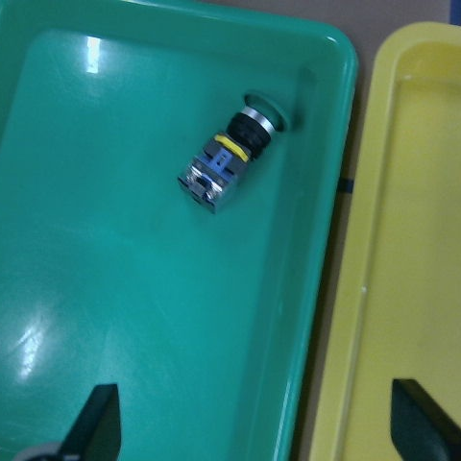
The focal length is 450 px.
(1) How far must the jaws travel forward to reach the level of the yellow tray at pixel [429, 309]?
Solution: The yellow tray at pixel [429, 309] is 132 mm ahead.
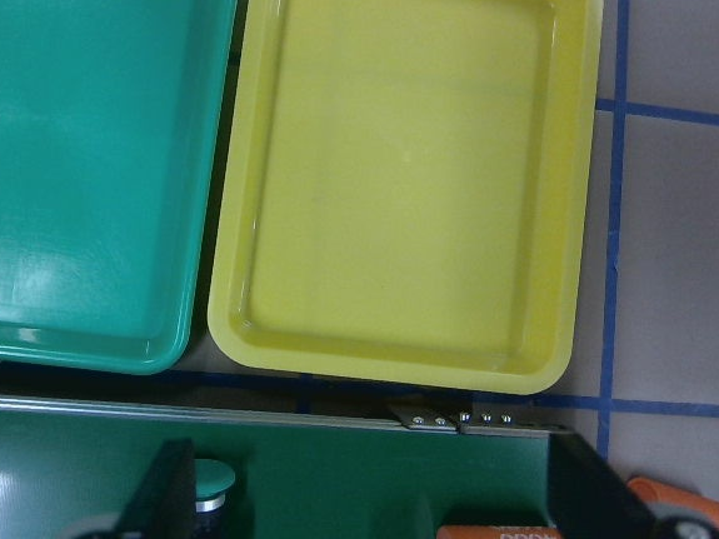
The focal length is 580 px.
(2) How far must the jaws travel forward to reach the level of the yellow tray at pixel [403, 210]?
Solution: The yellow tray at pixel [403, 210] is 289 mm ahead.
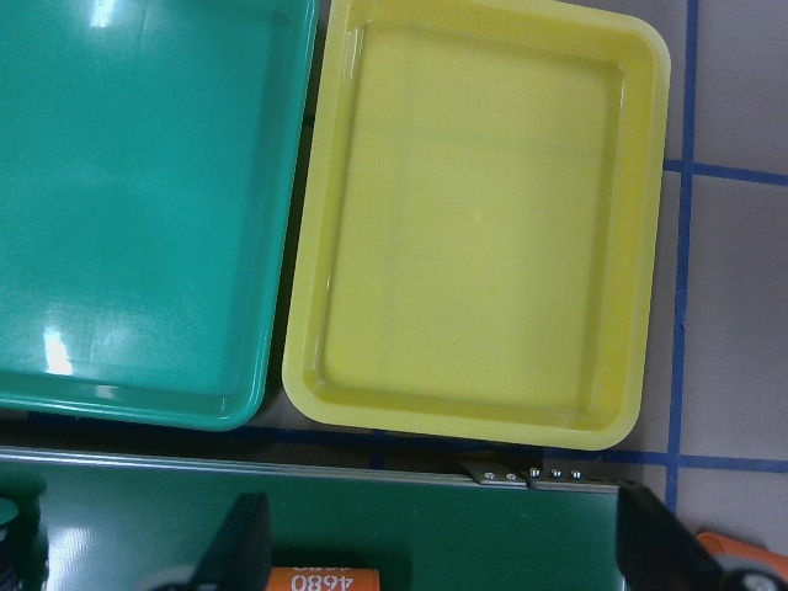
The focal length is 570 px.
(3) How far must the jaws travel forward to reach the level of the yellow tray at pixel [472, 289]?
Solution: The yellow tray at pixel [472, 289] is 287 mm ahead.
